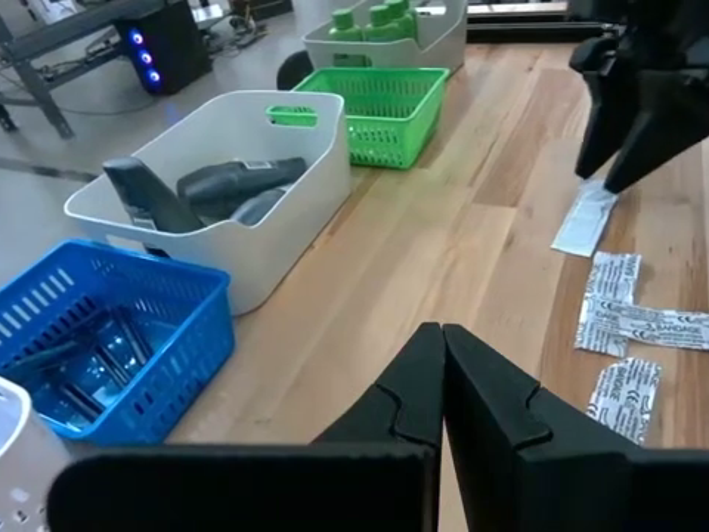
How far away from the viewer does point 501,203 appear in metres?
0.38

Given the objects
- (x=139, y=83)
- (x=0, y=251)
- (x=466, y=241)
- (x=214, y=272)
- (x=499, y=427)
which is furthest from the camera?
(x=139, y=83)

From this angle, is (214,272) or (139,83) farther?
(139,83)

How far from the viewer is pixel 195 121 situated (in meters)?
0.43

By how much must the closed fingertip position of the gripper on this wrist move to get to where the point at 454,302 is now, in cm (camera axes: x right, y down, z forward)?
(4.7, 0.4, 20.7)

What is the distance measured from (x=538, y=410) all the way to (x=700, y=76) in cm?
28.3

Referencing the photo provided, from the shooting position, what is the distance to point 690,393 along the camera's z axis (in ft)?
0.76

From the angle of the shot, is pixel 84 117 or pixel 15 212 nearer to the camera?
pixel 15 212

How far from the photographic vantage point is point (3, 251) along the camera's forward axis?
225.0 cm

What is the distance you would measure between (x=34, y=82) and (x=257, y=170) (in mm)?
3390

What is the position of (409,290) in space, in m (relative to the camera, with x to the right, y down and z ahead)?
(0.039, 0.017, 0.332)

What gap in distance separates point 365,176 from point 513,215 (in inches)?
5.93

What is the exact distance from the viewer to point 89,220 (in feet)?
1.06

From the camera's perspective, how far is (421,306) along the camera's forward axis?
0.32m

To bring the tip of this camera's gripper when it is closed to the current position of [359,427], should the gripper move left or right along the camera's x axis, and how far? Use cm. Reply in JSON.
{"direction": "left", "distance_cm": 1.9}

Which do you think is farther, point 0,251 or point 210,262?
point 0,251

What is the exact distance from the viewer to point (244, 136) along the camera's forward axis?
1.538 feet

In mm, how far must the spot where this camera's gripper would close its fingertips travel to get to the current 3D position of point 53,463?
192

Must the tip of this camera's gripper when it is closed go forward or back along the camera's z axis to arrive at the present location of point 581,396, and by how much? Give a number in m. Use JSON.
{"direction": "forward", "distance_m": 0.136}

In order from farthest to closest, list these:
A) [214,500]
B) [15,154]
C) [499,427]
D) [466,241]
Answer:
[15,154], [466,241], [499,427], [214,500]

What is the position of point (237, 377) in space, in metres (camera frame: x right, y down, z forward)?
(-0.073, 0.070, 0.307)

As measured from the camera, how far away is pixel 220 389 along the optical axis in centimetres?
30.2

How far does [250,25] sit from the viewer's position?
4437 millimetres

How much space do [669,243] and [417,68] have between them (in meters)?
0.29

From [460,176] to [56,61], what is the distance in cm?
399.5

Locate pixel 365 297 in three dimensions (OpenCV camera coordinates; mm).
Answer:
(8, 22, 335)

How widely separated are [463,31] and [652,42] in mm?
343
